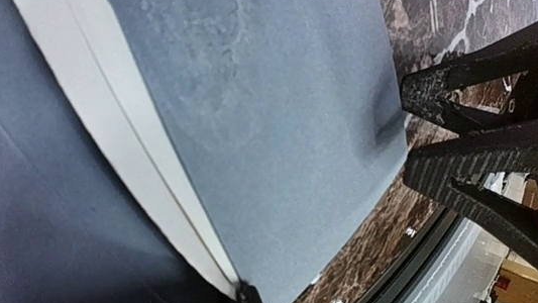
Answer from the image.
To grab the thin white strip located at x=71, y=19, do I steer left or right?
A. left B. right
A

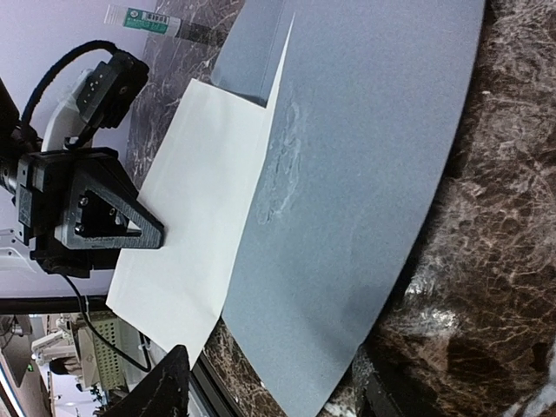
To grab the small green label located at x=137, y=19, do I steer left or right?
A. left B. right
A

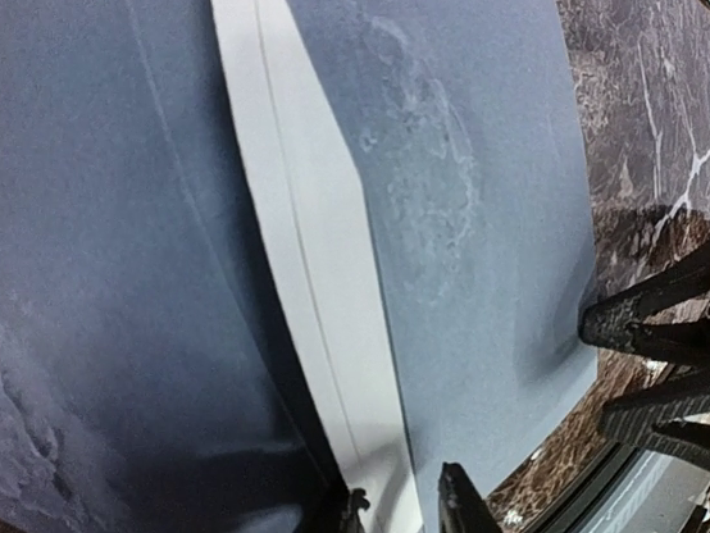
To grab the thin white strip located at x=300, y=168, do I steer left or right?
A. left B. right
A

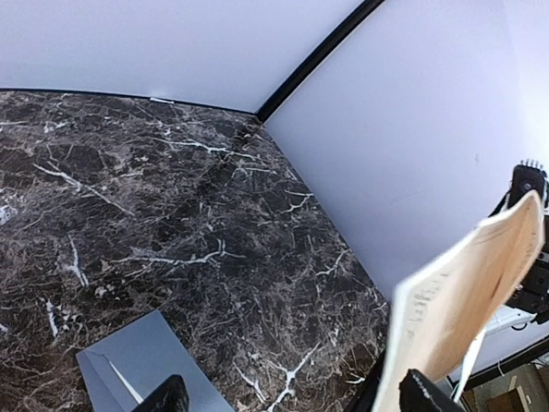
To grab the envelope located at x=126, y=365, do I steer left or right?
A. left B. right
A

